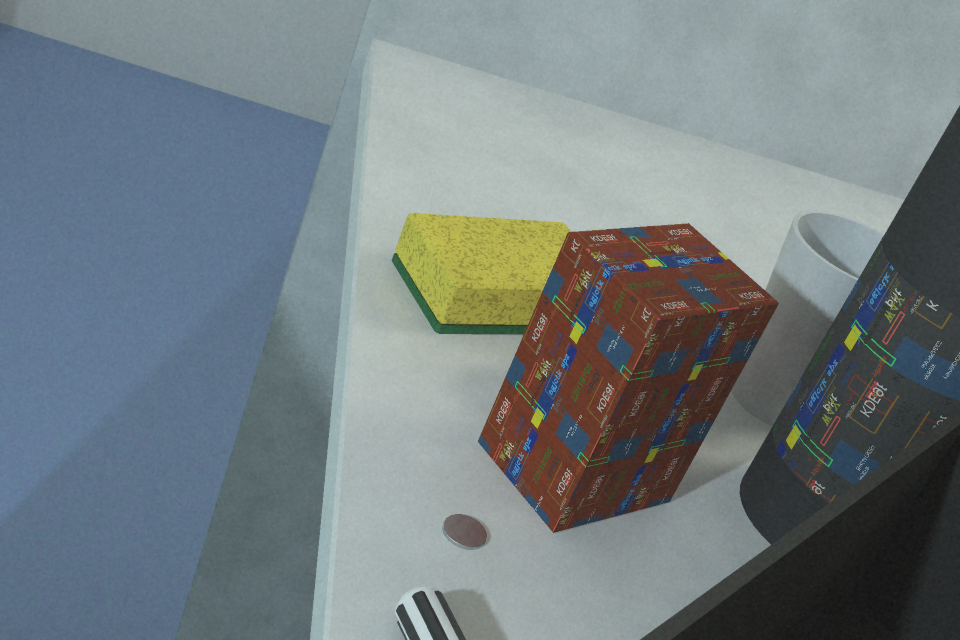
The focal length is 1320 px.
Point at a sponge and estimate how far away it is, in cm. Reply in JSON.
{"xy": [477, 270], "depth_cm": 71.7}
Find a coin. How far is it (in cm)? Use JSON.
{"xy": [464, 531], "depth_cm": 59.0}
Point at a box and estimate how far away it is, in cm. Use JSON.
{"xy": [622, 371], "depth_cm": 56.6}
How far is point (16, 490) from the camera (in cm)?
179.2
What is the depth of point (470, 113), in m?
0.968
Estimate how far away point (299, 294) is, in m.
1.152
